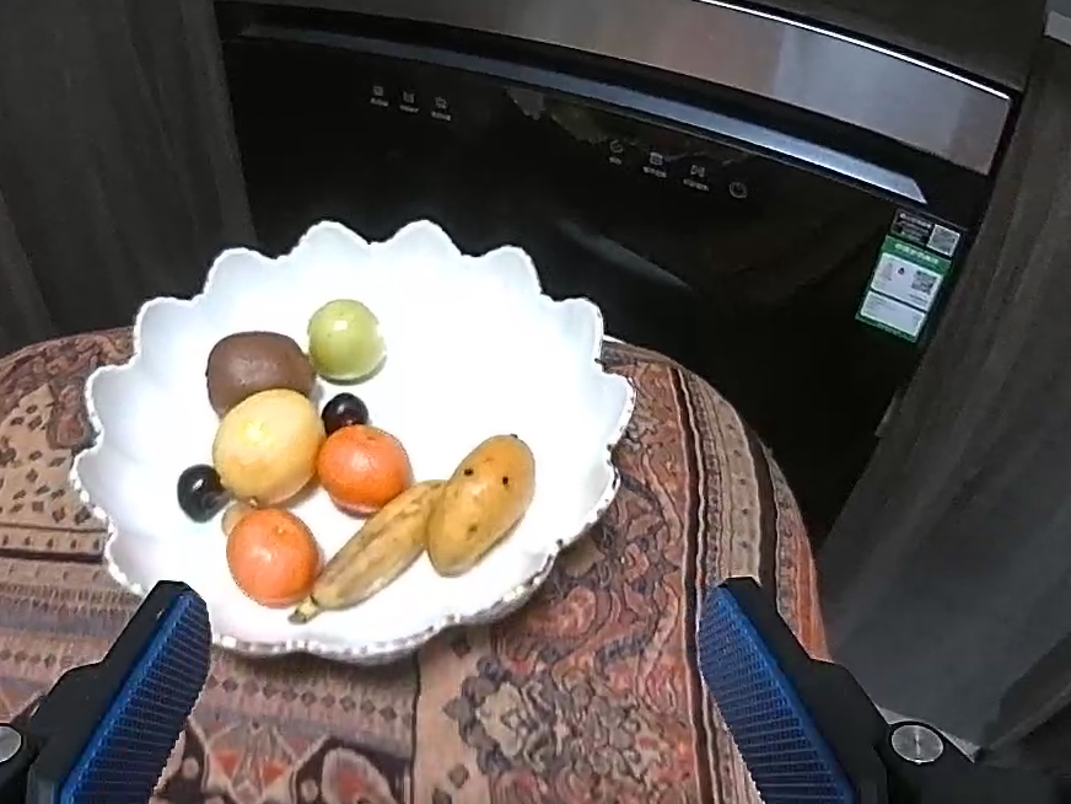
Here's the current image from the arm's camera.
Would moving the green fruit at [345, 339] rightward in the camera view bring it horizontally closer to the dark dishwasher?
Yes
With the camera turned upside down around its lens axis, which side of the green fruit at [345, 339] would the dark dishwasher be on, left or right?
Left
If only the right half of the picture were blacked out, would the yellow fruit at [268, 445] be mostly blacked out too?
No
